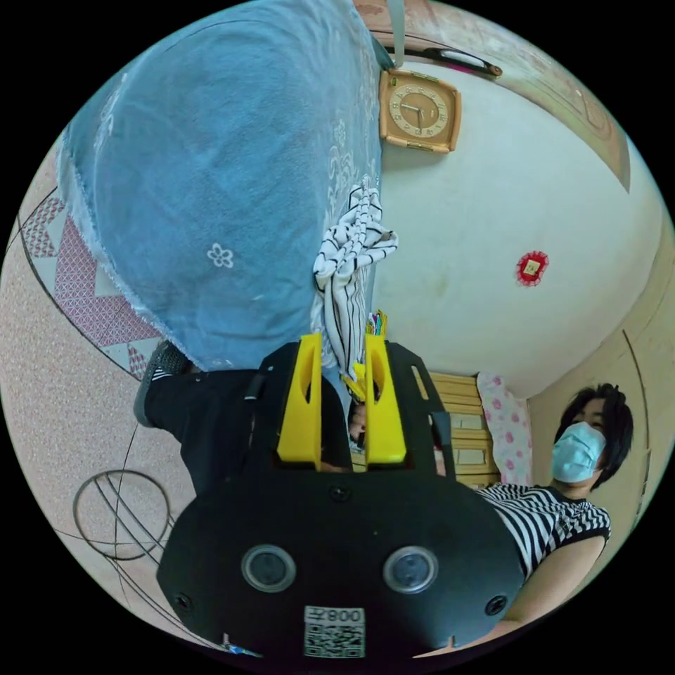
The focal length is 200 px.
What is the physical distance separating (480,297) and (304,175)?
1.831 meters

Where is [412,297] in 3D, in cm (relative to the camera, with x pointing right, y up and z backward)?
(62.5, 38.2, -166.2)

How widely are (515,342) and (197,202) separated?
2.645 metres

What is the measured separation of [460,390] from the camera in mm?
2282

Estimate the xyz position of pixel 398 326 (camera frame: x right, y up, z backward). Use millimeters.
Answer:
(587, 149, -2003)

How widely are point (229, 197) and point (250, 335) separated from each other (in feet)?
0.589

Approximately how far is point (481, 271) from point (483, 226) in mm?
383

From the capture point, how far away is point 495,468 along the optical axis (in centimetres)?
165.3

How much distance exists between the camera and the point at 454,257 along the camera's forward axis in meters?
1.254

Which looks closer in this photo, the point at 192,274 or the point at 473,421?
the point at 192,274

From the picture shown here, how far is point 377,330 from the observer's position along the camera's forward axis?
5.205ft

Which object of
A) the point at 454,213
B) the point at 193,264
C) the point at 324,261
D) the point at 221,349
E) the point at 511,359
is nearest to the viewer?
the point at 193,264

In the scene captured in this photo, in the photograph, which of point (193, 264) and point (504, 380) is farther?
point (504, 380)

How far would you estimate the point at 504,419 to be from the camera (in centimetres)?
193.1

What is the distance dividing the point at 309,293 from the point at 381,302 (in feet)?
5.407

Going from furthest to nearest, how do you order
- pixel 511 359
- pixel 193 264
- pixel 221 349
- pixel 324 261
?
1. pixel 511 359
2. pixel 221 349
3. pixel 324 261
4. pixel 193 264

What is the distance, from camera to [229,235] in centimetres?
12.9

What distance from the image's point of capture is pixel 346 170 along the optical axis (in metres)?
0.279

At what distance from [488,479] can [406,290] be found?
2.400 meters

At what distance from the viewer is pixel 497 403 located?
206.7cm

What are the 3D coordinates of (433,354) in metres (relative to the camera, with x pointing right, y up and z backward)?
(1.109, -0.159, -2.240)

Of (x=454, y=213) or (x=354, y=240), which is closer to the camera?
(x=354, y=240)

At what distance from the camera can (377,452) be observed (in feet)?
0.206
